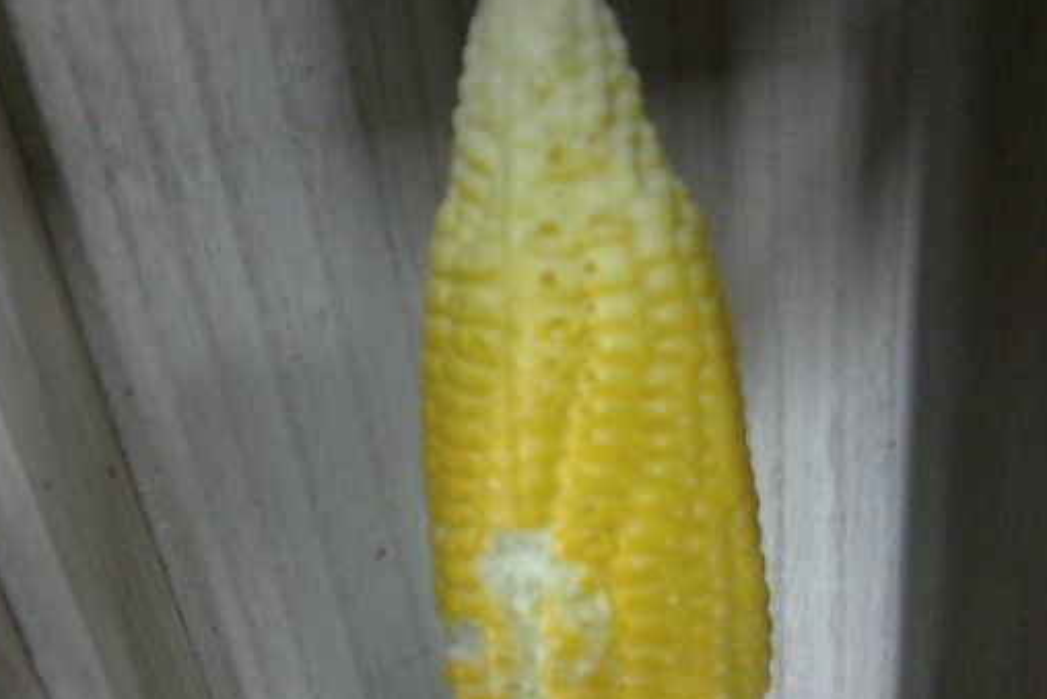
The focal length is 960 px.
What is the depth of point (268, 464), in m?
0.198
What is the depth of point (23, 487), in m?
0.156
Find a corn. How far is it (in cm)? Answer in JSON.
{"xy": [588, 489], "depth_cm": 11.6}
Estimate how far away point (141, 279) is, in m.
0.179
